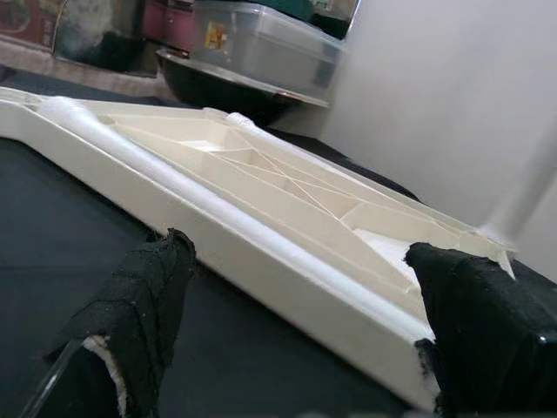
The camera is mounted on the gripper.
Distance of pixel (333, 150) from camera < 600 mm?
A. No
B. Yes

A.

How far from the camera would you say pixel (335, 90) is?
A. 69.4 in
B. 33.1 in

B.

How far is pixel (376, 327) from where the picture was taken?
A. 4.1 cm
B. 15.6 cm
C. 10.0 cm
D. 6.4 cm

B.

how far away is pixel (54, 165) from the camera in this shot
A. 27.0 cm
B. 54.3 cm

A.

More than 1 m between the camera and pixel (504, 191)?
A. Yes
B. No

B.

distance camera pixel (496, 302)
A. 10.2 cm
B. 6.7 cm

B.

